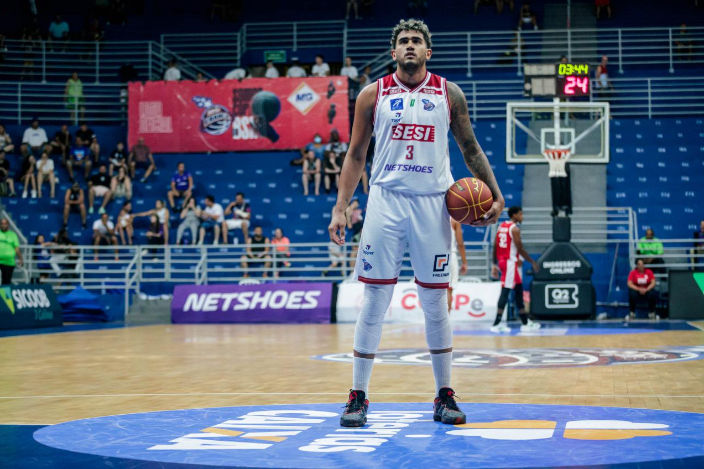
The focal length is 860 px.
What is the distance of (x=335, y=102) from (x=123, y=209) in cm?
694

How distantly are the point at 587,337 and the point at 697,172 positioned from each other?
13022 millimetres

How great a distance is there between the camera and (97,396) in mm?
6692

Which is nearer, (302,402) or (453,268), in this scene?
(302,402)

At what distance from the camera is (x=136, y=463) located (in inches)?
158

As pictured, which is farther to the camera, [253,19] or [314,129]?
[253,19]

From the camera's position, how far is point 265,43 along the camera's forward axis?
29284 millimetres

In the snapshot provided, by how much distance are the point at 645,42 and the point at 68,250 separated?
1895cm

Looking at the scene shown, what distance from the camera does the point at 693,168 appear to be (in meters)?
24.1

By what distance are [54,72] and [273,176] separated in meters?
9.54

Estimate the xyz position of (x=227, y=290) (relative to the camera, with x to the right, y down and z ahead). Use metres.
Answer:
(-2.92, 1.31, 19.97)

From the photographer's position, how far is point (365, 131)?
18.2ft

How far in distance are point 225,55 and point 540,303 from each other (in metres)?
16.4

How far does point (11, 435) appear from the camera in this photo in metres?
4.87

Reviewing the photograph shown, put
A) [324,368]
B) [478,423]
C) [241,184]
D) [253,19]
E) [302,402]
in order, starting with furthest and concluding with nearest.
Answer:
[253,19] → [241,184] → [324,368] → [302,402] → [478,423]

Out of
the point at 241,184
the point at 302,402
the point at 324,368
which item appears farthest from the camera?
the point at 241,184

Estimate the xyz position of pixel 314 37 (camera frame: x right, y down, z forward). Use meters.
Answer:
(-1.28, -6.81, 29.55)

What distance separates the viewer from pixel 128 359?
10.2 m

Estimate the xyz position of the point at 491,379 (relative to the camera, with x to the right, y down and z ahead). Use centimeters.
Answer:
(122, 127, 746)

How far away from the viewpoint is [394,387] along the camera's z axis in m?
6.98

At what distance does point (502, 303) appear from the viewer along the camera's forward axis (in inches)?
585

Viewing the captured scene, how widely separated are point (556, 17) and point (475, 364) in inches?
894
